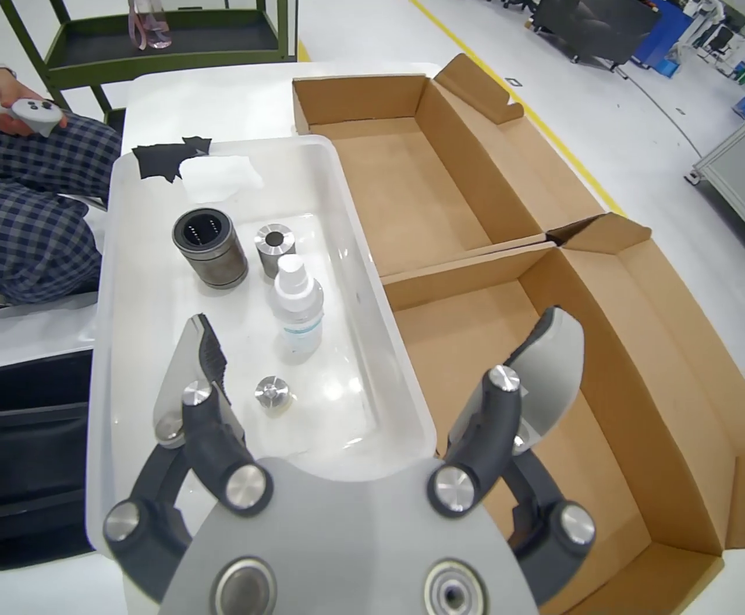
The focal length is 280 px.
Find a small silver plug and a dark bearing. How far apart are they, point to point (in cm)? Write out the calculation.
Small silver plug: at (272, 392), depth ≈ 21.7 cm
Dark bearing: at (210, 247), depth ≈ 24.2 cm
Offset in the image plane ≈ 13.2 cm
Depth offset = 24.2 - 21.7 = 2.5 cm
Distance = √(offset in the image plane² + depth offset²) = √(13.2² + 2.5²) = 13.4 cm
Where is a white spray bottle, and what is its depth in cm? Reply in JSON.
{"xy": [297, 308], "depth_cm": 19.2}
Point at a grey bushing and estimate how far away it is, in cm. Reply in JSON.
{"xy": [275, 247], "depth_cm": 27.0}
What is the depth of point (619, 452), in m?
0.262
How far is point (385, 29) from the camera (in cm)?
211.3
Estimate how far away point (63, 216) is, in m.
0.426
